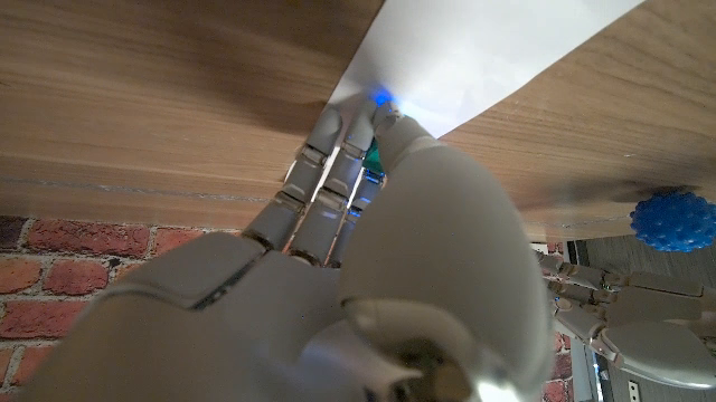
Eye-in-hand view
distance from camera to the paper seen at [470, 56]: 109mm.
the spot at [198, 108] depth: 147mm.
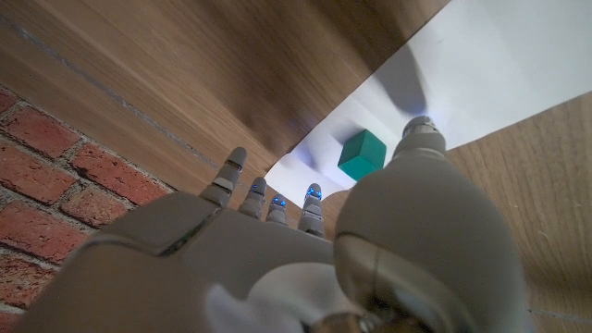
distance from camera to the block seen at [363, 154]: 157mm.
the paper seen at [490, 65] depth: 106mm.
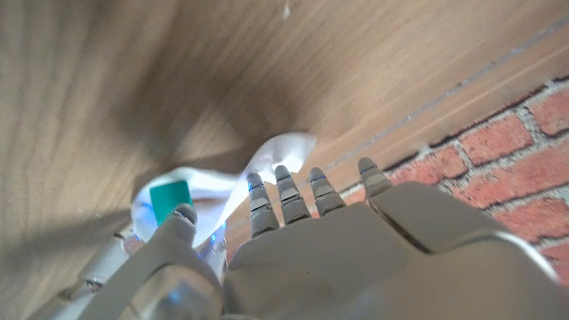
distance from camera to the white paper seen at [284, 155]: 167mm.
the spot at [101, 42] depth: 69mm.
